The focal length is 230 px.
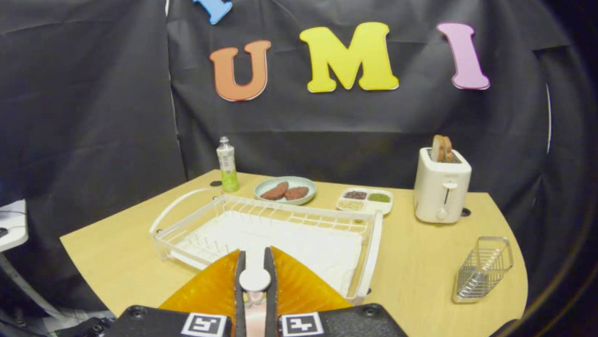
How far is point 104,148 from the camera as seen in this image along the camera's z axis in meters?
0.733

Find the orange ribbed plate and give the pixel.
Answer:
[304,290]

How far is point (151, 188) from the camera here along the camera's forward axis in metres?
1.000

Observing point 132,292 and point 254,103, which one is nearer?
point 132,292

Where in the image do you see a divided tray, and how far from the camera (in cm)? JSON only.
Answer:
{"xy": [364, 199], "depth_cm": 68.1}

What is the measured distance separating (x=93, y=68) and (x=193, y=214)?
2.834 feet

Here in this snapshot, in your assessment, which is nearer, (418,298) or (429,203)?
(418,298)

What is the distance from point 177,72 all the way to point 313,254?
1140 millimetres

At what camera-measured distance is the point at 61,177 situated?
1.774ft

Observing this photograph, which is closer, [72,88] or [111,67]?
[72,88]

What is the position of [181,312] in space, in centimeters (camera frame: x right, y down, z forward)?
(-3.8, 6.1, 6.0)

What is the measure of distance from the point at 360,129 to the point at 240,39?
0.688m

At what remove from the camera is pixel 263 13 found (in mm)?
798

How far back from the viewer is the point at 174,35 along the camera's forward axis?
91.5 cm

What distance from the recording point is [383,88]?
2.521 feet

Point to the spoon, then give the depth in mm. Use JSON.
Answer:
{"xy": [255, 280], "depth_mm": 100}

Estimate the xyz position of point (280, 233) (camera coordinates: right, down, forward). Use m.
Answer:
(-0.037, 0.166, 0.506)

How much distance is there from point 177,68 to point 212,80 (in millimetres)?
237

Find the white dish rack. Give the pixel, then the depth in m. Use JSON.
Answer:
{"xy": [373, 240], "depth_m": 0.355}

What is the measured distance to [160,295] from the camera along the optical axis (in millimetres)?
290

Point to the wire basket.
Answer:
(482,267)

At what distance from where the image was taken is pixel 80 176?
0.630 m

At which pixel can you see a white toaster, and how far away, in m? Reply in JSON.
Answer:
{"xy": [441, 182], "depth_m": 0.475}
